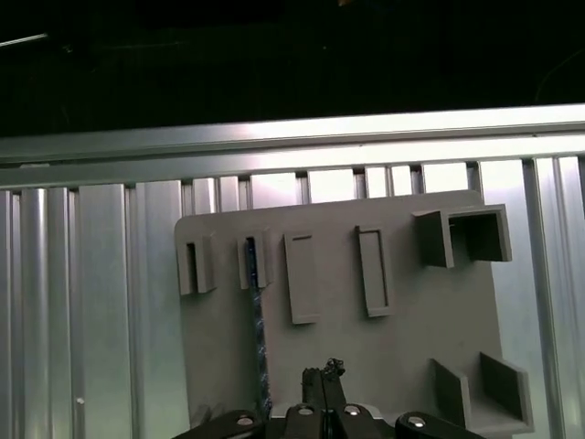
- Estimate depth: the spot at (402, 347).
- about 236 millimetres
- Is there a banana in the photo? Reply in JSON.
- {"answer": "no"}
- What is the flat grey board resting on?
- The ridged metal surface
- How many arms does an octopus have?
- Eight arms
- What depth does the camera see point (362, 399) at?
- about 235 millimetres
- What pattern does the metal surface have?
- The metal surface has straight parallel ridges and grooves.
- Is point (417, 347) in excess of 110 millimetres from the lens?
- yes
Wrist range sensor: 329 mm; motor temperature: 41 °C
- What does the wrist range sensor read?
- 329 mm
